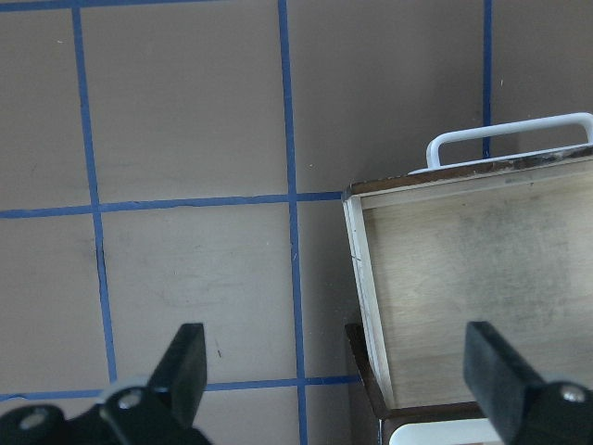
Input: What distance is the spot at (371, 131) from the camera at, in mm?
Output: It's 525 millimeters away.
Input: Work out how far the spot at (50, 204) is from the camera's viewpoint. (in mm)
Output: About 525 millimeters.
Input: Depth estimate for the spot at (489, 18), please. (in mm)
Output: Roughly 513 millimeters.
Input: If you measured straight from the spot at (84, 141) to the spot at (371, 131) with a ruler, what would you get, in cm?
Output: Roughly 34.4 centimeters in a straight line.
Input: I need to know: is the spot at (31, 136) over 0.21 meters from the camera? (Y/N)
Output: Y
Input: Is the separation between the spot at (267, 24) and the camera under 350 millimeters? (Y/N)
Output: N
